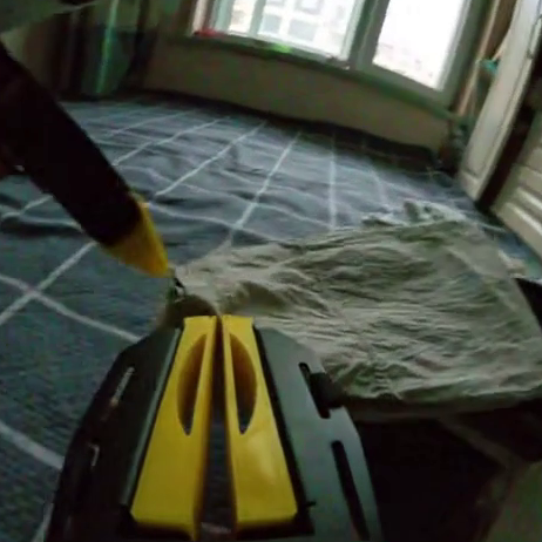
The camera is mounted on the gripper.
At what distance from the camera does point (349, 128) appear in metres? 1.77 m or so.
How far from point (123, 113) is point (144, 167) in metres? Around 0.76 m, point to point.
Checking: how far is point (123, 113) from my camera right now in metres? Maybe 1.29 m.
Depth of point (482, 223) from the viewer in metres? Estimated at 1.10 m.
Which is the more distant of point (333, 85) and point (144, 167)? Point (333, 85) is deeper.
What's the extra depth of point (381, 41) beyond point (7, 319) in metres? Approximately 1.35 m.
